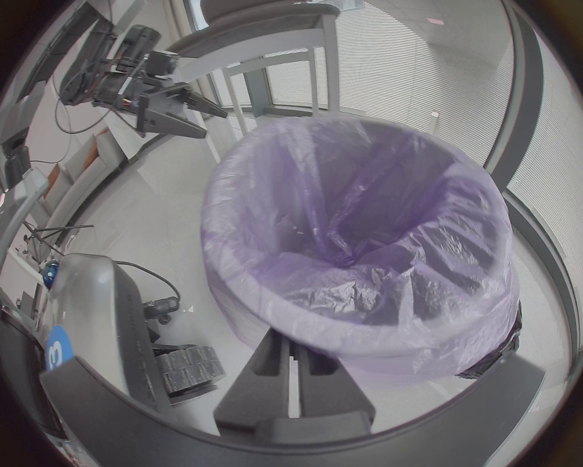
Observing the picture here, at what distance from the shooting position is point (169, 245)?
405 millimetres

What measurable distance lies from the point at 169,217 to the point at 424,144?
0.690 m

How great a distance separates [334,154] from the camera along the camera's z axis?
0.582ft

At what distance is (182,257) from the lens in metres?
0.366

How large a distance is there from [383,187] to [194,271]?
1.332 ft

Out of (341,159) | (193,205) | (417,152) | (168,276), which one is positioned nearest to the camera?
(417,152)

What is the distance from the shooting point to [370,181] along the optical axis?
0.174m

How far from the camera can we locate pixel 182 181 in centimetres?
63.7

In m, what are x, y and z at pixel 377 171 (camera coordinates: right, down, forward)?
(0.102, -0.073, 0.162)

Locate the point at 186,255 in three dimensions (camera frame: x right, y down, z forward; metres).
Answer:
(-0.274, 0.055, 0.368)

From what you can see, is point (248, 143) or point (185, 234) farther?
point (185, 234)

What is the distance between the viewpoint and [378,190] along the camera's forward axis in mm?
176

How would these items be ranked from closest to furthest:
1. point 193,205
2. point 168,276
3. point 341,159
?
point 341,159 < point 168,276 < point 193,205

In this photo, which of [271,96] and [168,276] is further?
[271,96]

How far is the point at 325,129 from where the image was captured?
0.150 metres

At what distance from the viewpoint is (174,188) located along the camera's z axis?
0.610m

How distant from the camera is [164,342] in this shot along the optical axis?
24.3cm

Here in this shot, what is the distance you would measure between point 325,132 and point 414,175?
4.44 inches

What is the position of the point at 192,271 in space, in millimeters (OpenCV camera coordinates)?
(-235, 89, 336)

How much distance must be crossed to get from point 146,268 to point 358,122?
0.604m

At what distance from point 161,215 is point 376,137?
0.703 m

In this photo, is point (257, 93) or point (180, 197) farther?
point (257, 93)

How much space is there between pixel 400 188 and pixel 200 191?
61.6 cm
